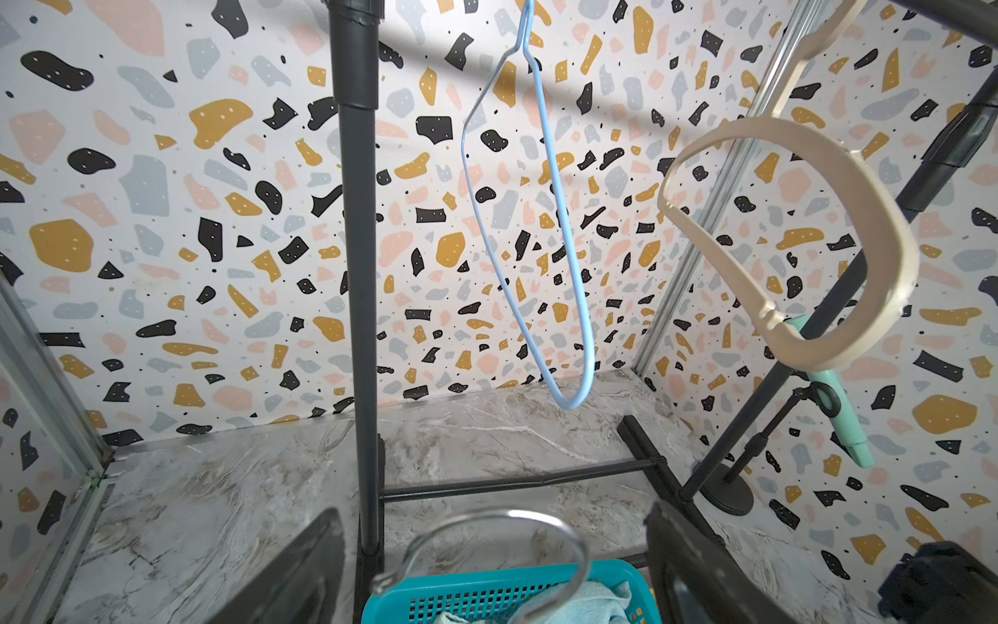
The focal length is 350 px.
### How long is a straight line from the fingertips to the blue towel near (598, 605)?
a. 64.0 centimetres b. 94.5 centimetres c. 43.4 centimetres d. 29.4 centimetres
c.

### Which gripper-frame move puts the fingers right at the teal basket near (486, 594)?
a. 0.7 centimetres left; 38.2 centimetres down; 18.0 centimetres forward b. 0.7 centimetres left; 38.2 centimetres up; 18.0 centimetres forward
a.

